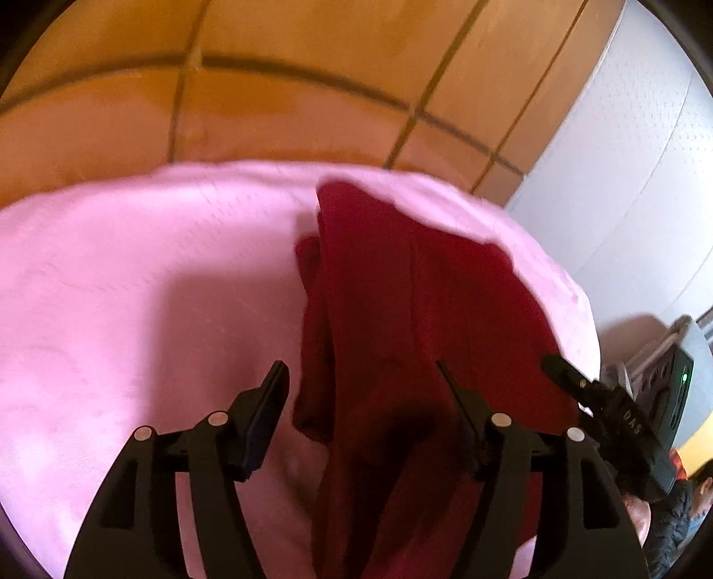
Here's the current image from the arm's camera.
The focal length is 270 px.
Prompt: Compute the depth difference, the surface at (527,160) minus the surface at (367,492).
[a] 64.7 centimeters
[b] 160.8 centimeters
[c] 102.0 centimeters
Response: [a] 64.7 centimeters

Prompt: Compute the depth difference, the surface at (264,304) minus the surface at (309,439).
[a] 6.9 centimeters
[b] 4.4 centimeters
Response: [b] 4.4 centimeters

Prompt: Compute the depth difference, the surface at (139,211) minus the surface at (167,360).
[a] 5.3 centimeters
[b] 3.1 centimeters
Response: [a] 5.3 centimeters

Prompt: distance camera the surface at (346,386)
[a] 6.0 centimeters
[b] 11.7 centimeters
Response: [b] 11.7 centimeters

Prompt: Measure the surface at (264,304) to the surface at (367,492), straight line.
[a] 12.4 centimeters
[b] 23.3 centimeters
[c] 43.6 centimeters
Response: [a] 12.4 centimeters

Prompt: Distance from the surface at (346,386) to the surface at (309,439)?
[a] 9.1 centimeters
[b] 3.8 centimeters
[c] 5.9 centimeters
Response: [b] 3.8 centimeters

